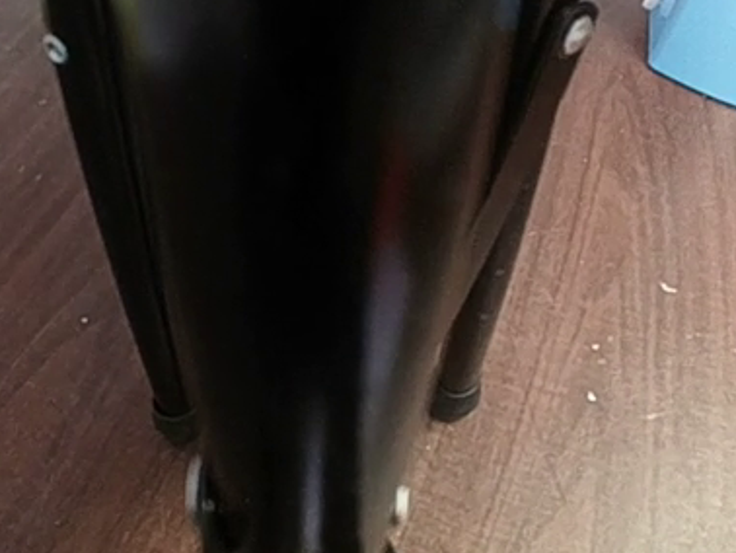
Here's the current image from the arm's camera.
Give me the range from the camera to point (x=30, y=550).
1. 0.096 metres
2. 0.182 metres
2. 0.182 metres
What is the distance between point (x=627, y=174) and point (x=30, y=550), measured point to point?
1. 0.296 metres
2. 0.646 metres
1. 0.296 metres
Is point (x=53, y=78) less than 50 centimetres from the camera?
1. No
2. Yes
2. Yes
